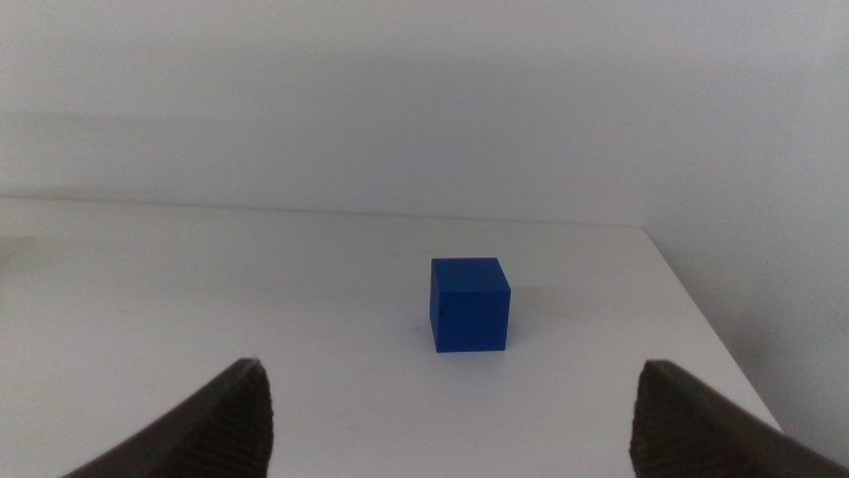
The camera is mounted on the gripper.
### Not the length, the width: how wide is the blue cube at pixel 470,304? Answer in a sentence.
From the image, the width of the blue cube at pixel 470,304 is estimated at 5.6 centimeters.

